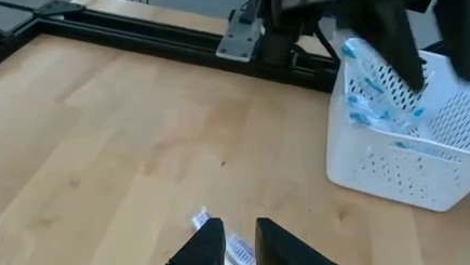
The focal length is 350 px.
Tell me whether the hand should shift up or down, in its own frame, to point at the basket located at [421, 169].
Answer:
down
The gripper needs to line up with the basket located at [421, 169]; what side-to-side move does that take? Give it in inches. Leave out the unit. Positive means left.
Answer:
-7.4
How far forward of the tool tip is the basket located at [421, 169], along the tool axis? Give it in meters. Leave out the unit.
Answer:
0.202
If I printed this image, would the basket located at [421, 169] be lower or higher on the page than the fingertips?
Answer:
higher
